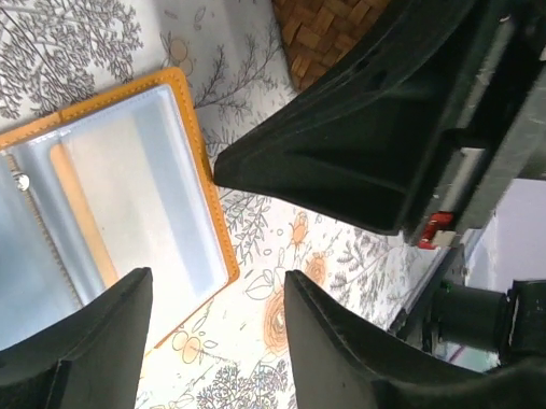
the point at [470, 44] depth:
5.7 in
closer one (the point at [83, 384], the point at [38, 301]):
The point at [83, 384]
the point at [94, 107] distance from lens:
6.3 in
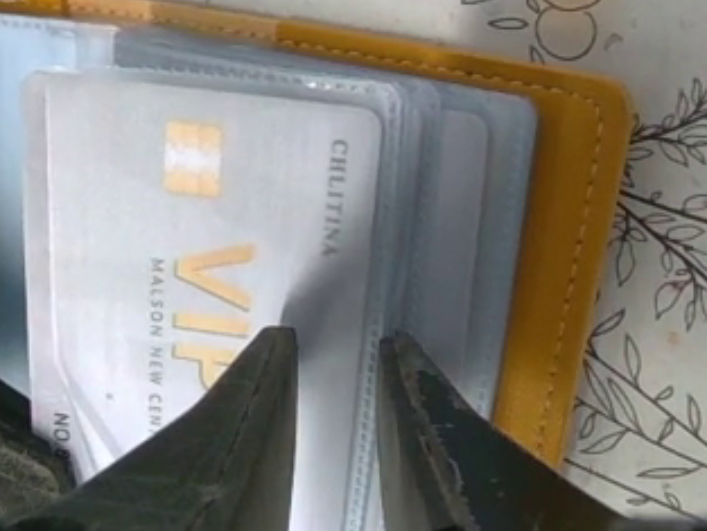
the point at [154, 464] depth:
3.7 in
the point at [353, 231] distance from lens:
5.7 in
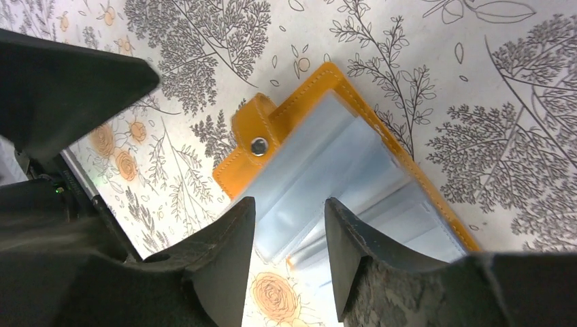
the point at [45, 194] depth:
11.3 in
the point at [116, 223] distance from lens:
11.6 in
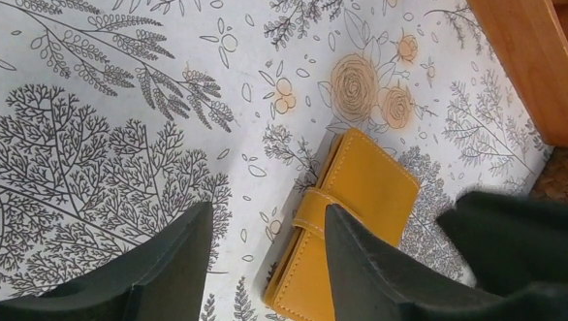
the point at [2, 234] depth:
5.6 in
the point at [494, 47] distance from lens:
13.0 in
